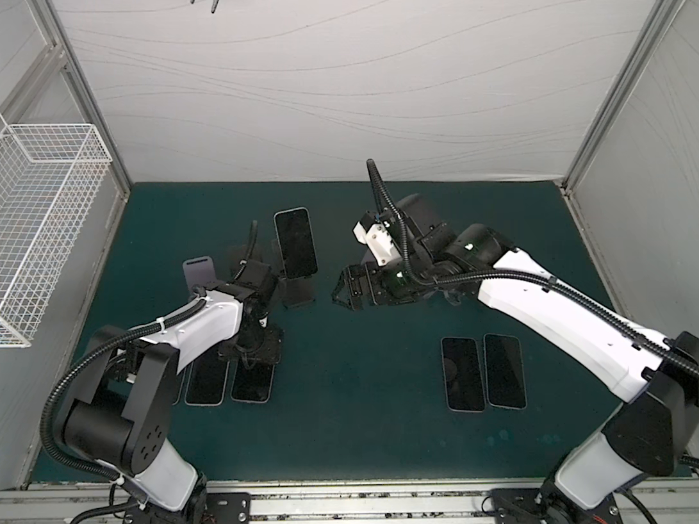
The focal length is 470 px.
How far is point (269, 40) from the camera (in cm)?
96.3
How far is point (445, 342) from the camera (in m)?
0.946
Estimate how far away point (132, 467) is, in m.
0.448
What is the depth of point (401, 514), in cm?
76.9
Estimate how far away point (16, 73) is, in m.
0.857
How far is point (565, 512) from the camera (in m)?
0.656
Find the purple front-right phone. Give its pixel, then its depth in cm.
(461, 357), 92.2 cm
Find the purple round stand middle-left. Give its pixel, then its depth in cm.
(198, 271), 94.7 cm
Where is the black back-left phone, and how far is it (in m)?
(295, 230), 0.950 m
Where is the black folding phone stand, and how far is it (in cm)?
(243, 255), 95.7 cm
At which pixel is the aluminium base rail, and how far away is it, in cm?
(18, 521), 75.9 cm
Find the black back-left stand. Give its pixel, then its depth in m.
(295, 292), 1.022 m
